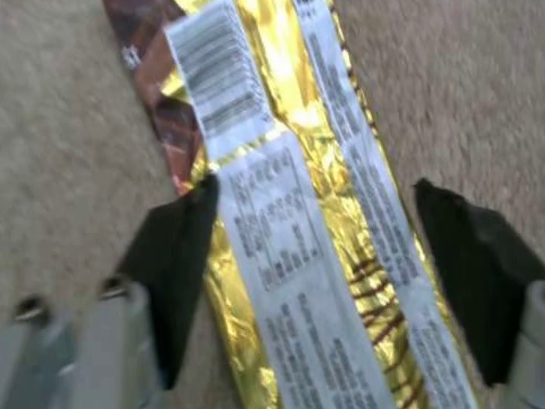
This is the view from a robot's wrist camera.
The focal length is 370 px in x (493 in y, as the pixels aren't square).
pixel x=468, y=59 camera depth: 163 mm
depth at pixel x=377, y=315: 132 mm
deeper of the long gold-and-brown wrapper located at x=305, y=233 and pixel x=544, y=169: pixel x=544, y=169
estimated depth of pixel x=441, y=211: 112 mm
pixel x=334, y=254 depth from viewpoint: 133 mm
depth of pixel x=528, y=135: 163 mm
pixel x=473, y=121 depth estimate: 157 mm
